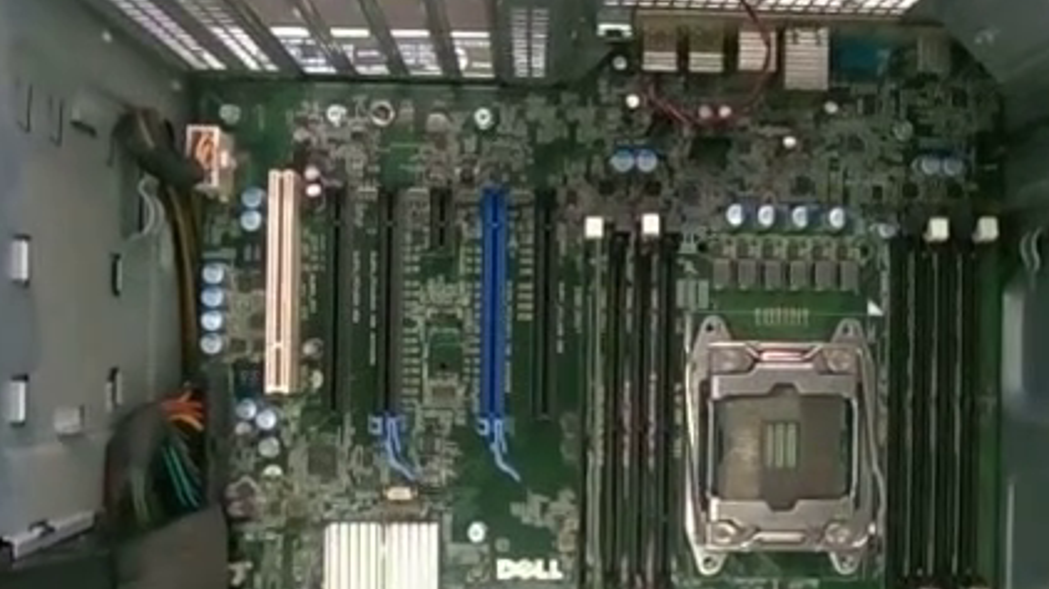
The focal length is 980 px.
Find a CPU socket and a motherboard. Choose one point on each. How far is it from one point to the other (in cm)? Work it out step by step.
CPU socket: at (786, 473), depth ~ 39.4 cm
Motherboard: at (615, 378), depth ~ 39.3 cm
Offset across the image ~ 7.9 cm
Depth offset = 39.4 - 39.3 = 0.1 cm
Distance = sqrt(offset across the image**2 + depth offset**2) = sqrt(7.9**2 + 0.1**2) = 7.9 cm
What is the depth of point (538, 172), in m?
0.394
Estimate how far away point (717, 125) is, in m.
0.394
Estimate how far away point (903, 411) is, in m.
0.397
